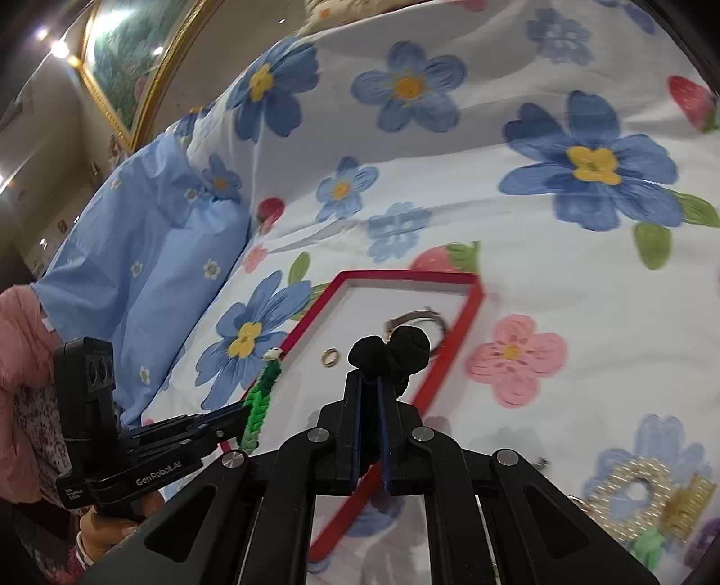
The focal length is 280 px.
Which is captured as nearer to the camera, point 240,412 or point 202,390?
point 240,412

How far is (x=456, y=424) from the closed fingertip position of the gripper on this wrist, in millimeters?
101

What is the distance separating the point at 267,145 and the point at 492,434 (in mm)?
614

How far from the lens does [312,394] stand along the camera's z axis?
0.951ft

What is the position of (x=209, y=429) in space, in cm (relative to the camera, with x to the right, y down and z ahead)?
(-10.8, 8.4, 15.6)

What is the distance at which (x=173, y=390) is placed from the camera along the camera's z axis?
0.46 meters

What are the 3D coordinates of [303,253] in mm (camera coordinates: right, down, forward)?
(-116, -104, 502)

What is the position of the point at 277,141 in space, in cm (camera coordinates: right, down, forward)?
(-18.0, -34.1, 47.1)

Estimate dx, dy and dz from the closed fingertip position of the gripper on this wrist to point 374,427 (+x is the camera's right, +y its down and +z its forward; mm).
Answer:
(3, 16, -14)

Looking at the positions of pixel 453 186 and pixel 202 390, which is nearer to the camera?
pixel 453 186

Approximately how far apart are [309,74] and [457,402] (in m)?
0.53

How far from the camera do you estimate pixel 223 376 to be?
1.330 ft

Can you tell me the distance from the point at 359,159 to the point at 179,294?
51.1 cm

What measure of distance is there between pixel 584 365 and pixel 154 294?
795 mm

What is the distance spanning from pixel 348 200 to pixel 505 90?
329mm

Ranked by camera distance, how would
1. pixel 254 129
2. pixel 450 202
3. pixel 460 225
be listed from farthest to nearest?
pixel 254 129 → pixel 450 202 → pixel 460 225

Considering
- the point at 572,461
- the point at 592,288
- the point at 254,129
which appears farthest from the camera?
the point at 254,129

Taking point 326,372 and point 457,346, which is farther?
point 326,372

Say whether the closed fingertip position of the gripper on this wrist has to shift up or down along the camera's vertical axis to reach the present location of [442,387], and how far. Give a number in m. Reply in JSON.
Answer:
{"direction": "down", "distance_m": 0.028}

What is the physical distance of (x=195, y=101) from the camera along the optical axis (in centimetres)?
67.6

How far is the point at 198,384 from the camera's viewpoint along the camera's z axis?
0.43 metres

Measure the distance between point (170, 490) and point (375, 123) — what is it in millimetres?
636

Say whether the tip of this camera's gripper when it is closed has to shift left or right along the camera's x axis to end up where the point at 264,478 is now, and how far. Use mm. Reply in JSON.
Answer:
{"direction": "left", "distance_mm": 29}

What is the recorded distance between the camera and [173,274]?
0.56m

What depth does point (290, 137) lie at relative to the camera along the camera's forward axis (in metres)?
0.46

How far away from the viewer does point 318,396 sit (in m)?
0.28

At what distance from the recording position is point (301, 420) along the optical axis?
27.2 cm
